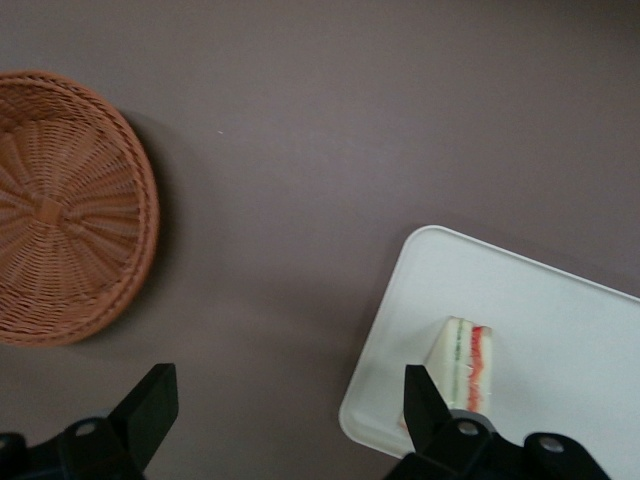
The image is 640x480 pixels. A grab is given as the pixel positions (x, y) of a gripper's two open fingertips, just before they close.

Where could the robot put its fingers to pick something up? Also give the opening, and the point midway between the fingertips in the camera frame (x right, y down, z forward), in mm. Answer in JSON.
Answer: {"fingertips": [[360, 326], [382, 333]], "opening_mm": 26, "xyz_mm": [56, 97, 442]}

